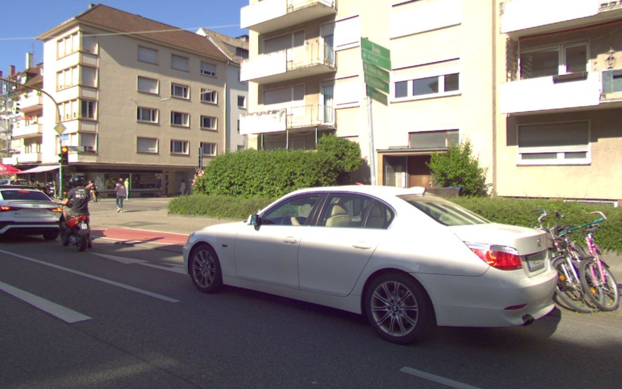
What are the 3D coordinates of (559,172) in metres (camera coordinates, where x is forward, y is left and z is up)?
(16.98, -8.73, 0.78)

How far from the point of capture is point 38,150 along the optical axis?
151 feet

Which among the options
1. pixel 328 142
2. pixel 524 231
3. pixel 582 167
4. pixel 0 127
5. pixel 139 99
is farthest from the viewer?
pixel 0 127

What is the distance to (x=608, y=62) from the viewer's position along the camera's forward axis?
1597cm

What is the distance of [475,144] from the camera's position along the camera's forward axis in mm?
18027

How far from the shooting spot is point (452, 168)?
16.9 meters

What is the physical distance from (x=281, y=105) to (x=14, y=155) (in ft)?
124

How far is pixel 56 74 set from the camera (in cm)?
3915

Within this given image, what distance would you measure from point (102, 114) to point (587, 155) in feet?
116

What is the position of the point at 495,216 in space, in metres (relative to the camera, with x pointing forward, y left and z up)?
(4.72, -1.81, -0.21)

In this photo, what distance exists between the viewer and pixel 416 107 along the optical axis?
19582mm

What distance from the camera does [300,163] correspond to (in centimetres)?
1775

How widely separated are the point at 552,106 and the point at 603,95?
1.55m

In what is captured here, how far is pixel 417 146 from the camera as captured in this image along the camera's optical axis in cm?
1833

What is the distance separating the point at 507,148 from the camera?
1800 cm

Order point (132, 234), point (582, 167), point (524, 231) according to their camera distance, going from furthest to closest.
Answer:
point (582, 167), point (132, 234), point (524, 231)

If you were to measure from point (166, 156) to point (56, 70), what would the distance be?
12.2m

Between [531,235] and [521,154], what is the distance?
1509 centimetres

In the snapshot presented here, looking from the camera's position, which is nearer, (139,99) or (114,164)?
(114,164)

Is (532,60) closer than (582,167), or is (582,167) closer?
(582,167)

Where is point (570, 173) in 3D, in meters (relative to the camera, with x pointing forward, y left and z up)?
(16.79, -8.99, 0.72)

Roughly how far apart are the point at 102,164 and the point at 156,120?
7.56 meters

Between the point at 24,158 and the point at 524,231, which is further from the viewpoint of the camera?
the point at 24,158
